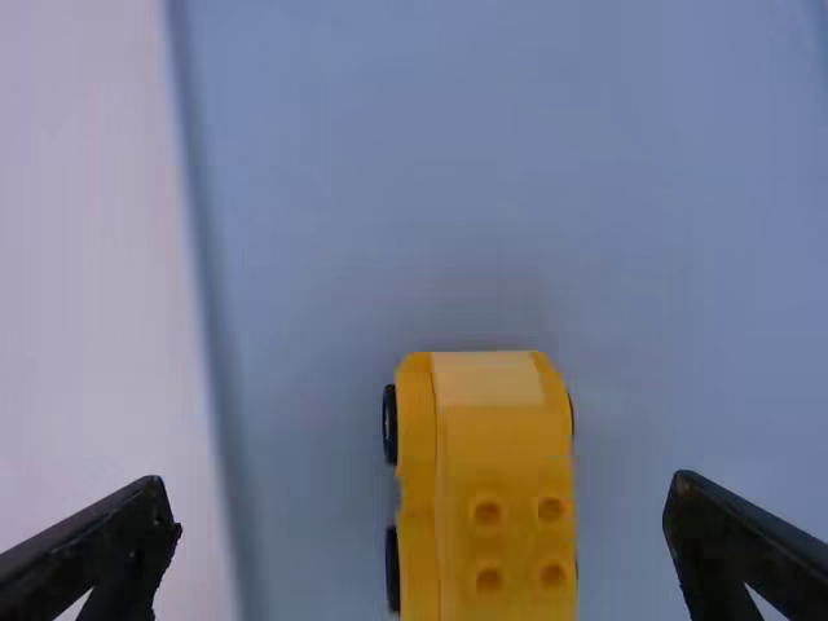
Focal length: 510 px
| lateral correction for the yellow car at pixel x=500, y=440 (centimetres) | 2.1 to the right |
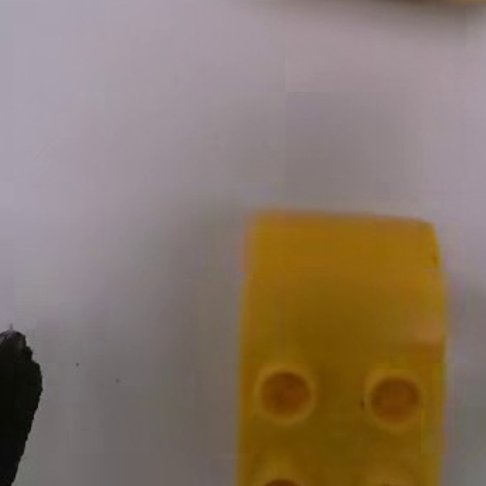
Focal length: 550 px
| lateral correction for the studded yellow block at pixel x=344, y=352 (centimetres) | 0.6 to the right |
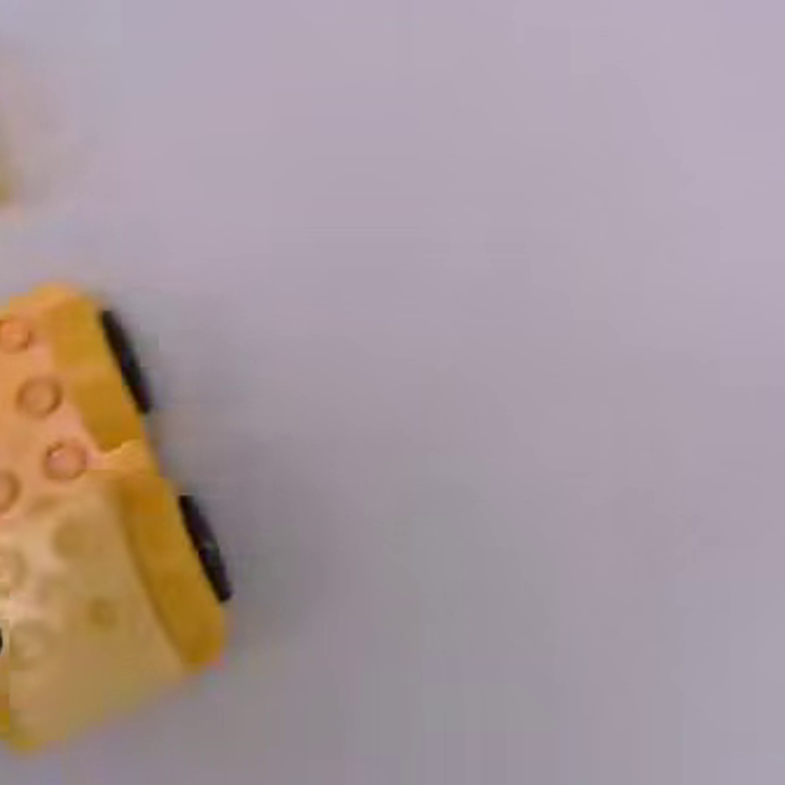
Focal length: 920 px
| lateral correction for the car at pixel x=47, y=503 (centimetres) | 8.1 to the left |
